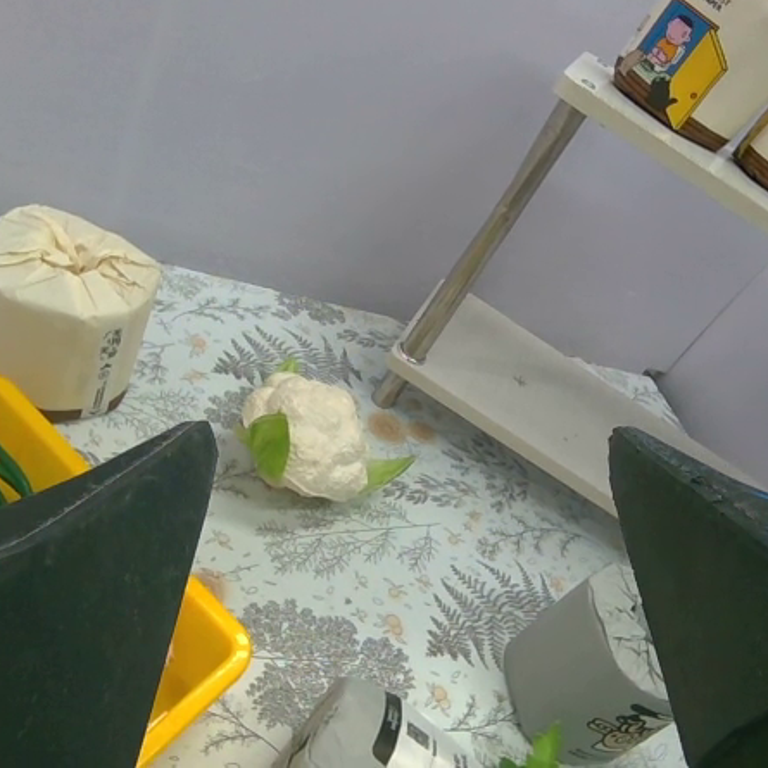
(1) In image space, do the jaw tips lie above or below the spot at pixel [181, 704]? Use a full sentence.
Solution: The jaw tips appear above the spot at pixel [181, 704] in the 2D image.
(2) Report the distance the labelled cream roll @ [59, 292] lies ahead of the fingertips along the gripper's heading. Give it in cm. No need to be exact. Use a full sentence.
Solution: Measured along the approach axis, the fingertips are short of the labelled cream roll @ [59, 292] by 22 cm.
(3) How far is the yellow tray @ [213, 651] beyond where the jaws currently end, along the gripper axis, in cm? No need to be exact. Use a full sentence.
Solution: For the fingertips to be even with the yellow tray @ [213, 651], the arm must advance 3 cm.
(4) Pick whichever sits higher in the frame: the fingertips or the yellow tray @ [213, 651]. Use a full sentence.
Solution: The fingertips are higher in the frame.
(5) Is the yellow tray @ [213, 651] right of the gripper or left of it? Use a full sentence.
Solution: With respect to the fingers, the yellow tray @ [213, 651] is located on the left.
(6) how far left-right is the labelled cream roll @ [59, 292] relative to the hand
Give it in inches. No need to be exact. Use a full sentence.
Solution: Compared with the fingertips, the labelled cream roll @ [59, 292] sits off to the side by 9 in left.
